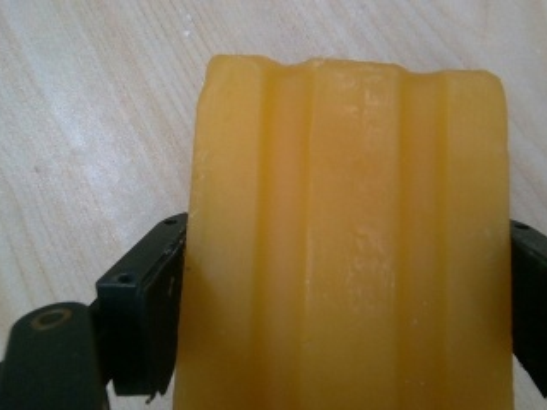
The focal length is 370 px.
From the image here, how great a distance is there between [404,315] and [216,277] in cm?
3.6

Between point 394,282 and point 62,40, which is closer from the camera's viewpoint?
point 394,282

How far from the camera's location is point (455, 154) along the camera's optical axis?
80 millimetres

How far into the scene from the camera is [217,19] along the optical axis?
11.8 cm

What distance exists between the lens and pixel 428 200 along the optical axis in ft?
0.254

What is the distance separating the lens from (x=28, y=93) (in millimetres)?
117

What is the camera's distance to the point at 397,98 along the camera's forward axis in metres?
0.080

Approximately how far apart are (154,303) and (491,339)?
63 mm

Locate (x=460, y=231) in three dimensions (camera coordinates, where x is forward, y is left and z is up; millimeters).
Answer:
(68, -36, -5)

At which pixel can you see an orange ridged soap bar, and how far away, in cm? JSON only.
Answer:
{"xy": [351, 171], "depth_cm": 6.8}

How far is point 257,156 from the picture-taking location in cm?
7.1

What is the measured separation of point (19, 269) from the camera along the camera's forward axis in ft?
0.364

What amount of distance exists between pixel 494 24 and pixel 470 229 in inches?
3.34

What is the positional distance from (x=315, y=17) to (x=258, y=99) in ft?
0.203

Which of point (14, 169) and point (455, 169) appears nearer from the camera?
point (455, 169)

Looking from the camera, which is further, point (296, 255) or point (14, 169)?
point (14, 169)

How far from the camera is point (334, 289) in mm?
67

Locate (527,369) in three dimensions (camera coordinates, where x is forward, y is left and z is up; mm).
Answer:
(73, -53, -35)
